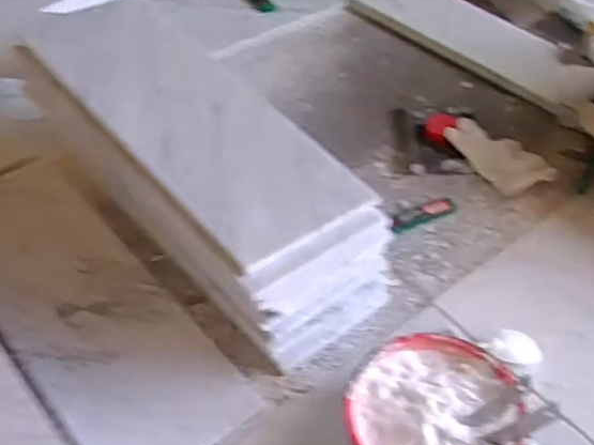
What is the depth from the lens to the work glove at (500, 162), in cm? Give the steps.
Opposite edges: (459, 118), (548, 182)
Actual span across the line of sight ≈ 15.4 cm
Span in the image = √((548 − 459)² + (182 − 118)²) = 110 px
Focal length ≈ 690 px
Depth = focal length × actual span / span in the image = 690 × 15.4 / 110 = 96.6 cm
